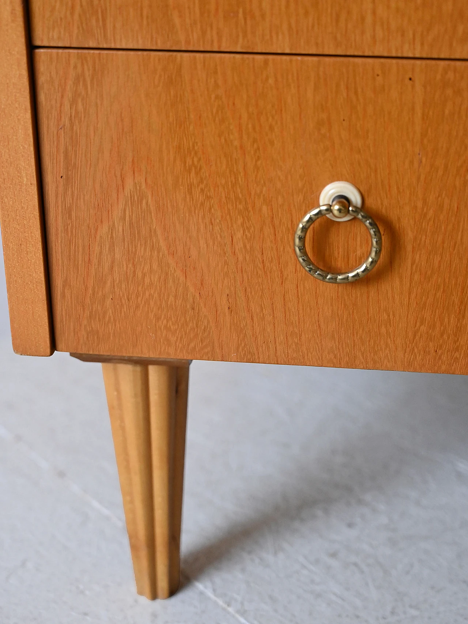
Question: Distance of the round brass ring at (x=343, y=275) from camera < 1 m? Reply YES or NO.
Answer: YES

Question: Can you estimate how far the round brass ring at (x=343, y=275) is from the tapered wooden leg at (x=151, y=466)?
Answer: 0.223 m

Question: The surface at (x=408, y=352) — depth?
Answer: 0.549 m

